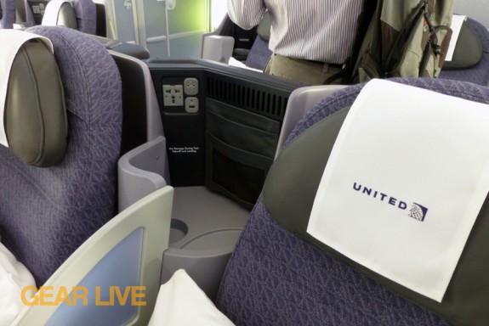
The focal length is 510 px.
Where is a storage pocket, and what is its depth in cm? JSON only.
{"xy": [238, 151], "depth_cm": 171.8}
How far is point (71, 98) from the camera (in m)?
1.469
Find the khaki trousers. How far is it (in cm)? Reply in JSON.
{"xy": [302, 70], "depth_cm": 210.6}
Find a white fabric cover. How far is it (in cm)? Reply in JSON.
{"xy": [454, 35], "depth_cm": 286.1}
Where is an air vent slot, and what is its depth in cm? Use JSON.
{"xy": [247, 97], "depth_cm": 162.2}
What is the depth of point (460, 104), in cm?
98.1
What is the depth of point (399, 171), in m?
1.005
